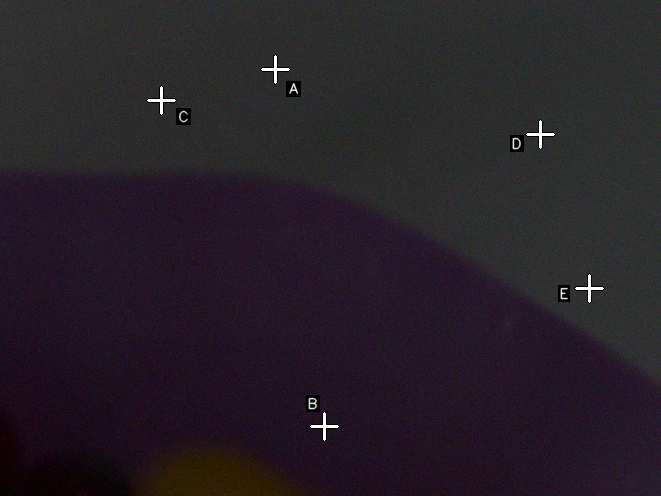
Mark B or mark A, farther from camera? mark A
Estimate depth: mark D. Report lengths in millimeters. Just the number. 333
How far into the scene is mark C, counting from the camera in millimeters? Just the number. 312
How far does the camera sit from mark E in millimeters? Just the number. 313
